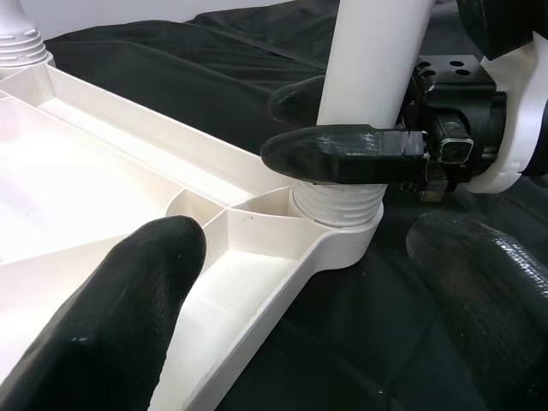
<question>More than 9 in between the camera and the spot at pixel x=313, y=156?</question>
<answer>no</answer>
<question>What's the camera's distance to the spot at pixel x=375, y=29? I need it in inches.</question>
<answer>5.6 in</answer>
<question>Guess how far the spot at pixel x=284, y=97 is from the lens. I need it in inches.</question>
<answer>8.5 in</answer>
